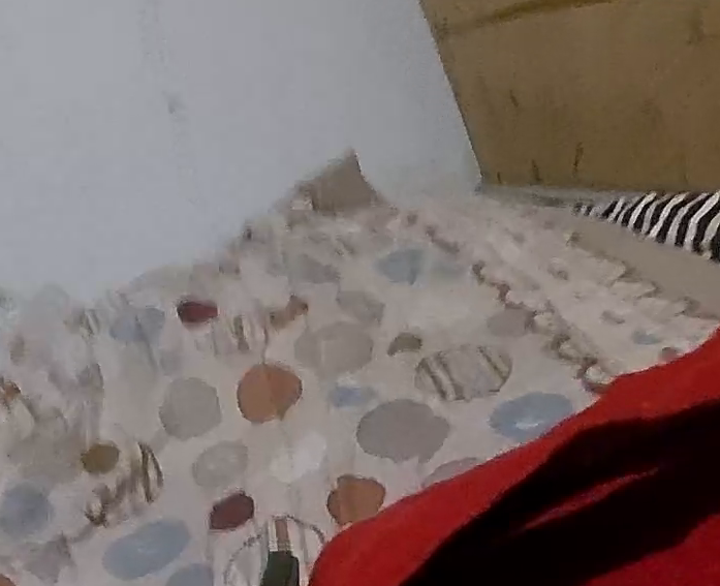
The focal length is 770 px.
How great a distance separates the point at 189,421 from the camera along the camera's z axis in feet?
2.078

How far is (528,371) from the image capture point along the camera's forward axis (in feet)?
2.014

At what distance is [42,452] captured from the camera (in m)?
0.606

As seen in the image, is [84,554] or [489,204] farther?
[489,204]

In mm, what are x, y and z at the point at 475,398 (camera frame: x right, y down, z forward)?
(91, 82, 595)

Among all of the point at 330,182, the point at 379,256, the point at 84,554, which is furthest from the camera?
the point at 330,182

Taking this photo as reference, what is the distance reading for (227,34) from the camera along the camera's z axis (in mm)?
1489

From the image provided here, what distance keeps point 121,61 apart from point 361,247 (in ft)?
2.741

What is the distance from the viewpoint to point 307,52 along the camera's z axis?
5.104ft

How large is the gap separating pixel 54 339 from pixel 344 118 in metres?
0.948

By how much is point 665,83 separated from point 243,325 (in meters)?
0.795

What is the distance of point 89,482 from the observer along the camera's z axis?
1.971ft

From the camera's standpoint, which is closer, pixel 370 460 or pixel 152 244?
pixel 370 460

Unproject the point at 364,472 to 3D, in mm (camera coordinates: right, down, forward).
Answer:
(3, 126, 529)

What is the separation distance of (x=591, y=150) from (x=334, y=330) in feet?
2.776

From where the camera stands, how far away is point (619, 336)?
1.984ft

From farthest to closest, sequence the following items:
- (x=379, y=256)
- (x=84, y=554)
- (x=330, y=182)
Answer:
(x=330, y=182) > (x=379, y=256) > (x=84, y=554)

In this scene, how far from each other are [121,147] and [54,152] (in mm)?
133

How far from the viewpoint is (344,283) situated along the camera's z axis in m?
0.792

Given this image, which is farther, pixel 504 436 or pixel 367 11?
pixel 367 11

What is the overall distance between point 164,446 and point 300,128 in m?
1.064

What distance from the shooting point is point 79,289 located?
1439mm

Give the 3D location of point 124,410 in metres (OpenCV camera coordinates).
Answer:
(-0.208, 0.102, 0.651)
